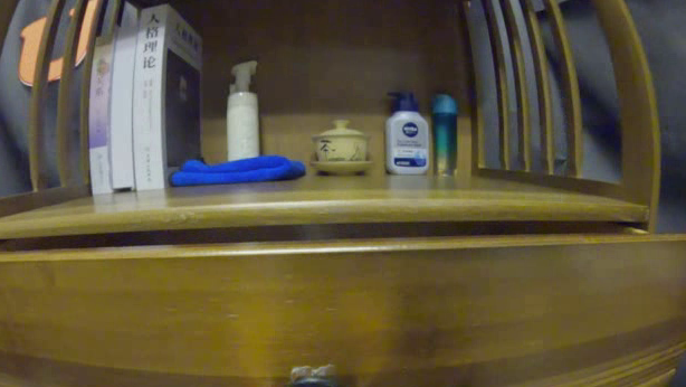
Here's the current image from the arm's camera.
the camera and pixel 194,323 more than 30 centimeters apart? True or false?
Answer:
False
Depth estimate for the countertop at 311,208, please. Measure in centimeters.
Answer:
Looks like 18.2 centimeters.
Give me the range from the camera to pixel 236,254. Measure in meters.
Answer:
It's roughly 0.117 meters from the lens.
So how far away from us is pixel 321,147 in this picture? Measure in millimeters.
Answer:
I'd estimate 471 millimeters.
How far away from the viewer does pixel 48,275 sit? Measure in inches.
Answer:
Pixel 48,275 sits about 4.3 inches away.
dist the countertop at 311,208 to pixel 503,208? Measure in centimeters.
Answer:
Close to 10.9 centimeters.
